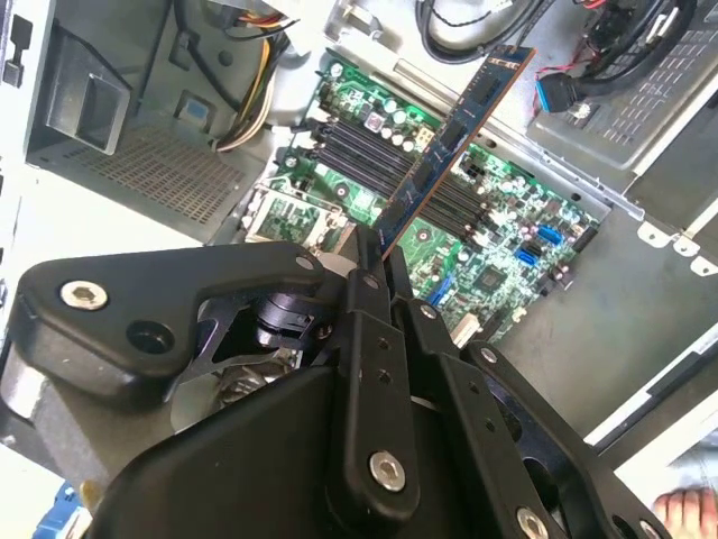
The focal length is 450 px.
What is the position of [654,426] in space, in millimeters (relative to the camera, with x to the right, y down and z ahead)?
(162, 86, 239)

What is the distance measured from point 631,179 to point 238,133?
243 millimetres

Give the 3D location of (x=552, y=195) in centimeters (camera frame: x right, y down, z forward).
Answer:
(15.0, -5.6, 34.2)

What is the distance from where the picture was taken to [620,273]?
31.8cm

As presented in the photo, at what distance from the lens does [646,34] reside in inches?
8.93

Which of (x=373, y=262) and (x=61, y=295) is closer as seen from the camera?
(x=61, y=295)

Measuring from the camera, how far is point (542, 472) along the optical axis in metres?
0.093

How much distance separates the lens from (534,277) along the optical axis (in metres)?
0.375

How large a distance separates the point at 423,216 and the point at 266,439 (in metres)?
0.292

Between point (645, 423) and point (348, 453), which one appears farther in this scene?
point (645, 423)

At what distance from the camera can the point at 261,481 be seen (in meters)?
0.060

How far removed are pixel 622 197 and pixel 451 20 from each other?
17.3 centimetres

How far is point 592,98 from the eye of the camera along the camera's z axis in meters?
0.259

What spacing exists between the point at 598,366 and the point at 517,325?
0.329 ft

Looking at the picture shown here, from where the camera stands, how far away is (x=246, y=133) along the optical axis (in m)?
0.312

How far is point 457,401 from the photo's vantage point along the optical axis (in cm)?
8.4

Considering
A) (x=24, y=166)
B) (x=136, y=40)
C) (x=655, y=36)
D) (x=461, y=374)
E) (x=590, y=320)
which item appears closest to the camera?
(x=461, y=374)

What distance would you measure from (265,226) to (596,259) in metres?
0.262

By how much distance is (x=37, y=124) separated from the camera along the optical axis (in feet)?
0.591

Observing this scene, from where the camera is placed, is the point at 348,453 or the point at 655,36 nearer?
the point at 348,453

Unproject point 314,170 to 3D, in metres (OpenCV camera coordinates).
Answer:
(-0.033, -0.074, 0.333)

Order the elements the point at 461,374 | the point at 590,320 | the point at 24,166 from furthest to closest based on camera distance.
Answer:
the point at 590,320 → the point at 24,166 → the point at 461,374
